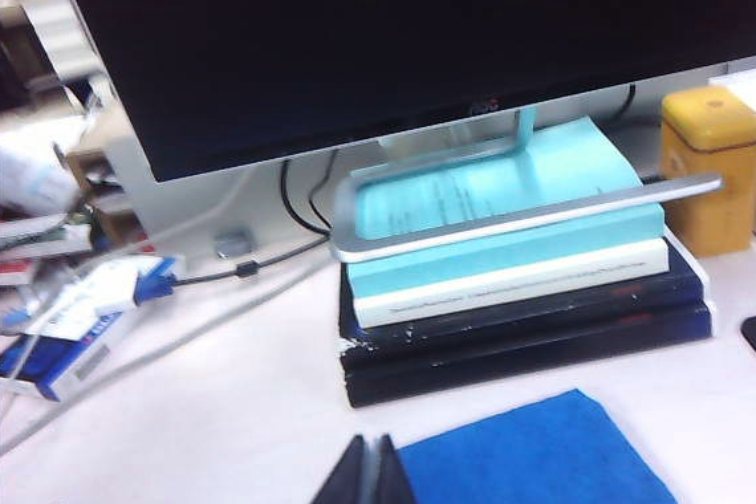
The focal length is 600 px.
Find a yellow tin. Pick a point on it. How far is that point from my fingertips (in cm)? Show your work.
Where the fingertips would meet: at (370, 442), depth ≈ 9.6 cm
Yellow tin: at (712, 165), depth ≈ 51.1 cm
Forward = object depth - fingertip depth = 51.1 - 9.6 = 41.5 cm
Right of the fingertips ≈ 25.0 cm
Down from the fingertips ≈ -7.3 cm
Distance = sqrt(forward^2 + right^2 + down^2) = sqrt(41.5^2 + 25.0^2 + (-7.3)^2) = 49.0 cm
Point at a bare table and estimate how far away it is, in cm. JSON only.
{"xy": [195, 421], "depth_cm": 50.2}
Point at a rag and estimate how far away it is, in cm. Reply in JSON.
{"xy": [540, 470], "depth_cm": 39.3}
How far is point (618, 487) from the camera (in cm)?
37.4
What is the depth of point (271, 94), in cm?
45.6
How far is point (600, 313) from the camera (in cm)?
47.4
